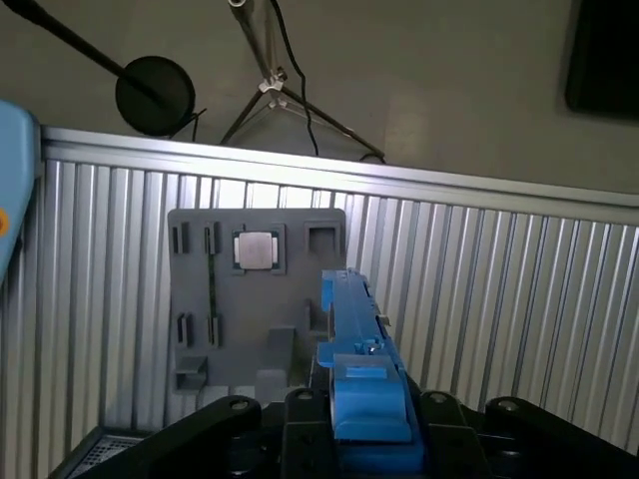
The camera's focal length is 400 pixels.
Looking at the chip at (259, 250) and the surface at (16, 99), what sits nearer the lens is the chip at (259, 250).
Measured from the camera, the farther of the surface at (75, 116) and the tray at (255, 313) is the surface at (75, 116).
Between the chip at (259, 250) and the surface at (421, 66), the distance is 41.4 in.
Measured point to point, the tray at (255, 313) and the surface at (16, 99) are 48.5 in apart.
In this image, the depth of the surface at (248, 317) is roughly 18.2 in.
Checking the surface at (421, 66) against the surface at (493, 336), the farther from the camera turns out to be the surface at (421, 66).
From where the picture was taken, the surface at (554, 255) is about 19.1 in away.
